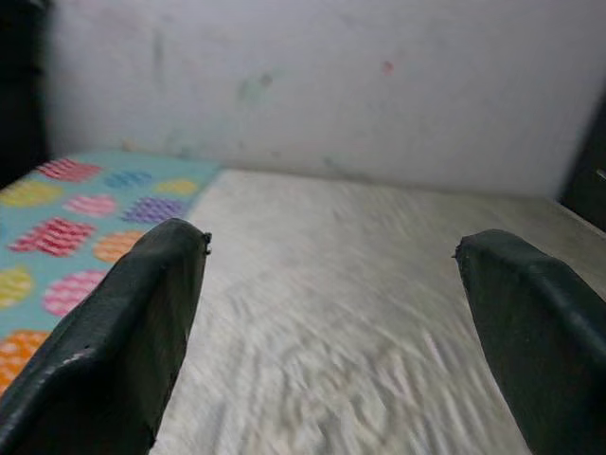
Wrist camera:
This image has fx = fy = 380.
(1) The spot at pixel (370,245) is how far from the spot at pixel (366,227), in centimeters? Answer in JSON.
Solution: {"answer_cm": 10.0}
(2) The spot at pixel (538,334) is how far from the spot at pixel (513,330), in centimeters? Answer in JSON.
Solution: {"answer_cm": 0.8}
(3) The spot at pixel (378,353) is how far from the spot at pixel (103,324), in centimeters? Answer in JSON.
Solution: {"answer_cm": 61.4}
(4) From the camera, how far is the spot at pixel (378,353), in centimeters? Answer in JSON.
Solution: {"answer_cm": 62.3}
(5) Find the distance between the spot at pixel (513,330) and the camera. I need it in centimeters. Answer in JSON.
Solution: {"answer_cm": 7.8}
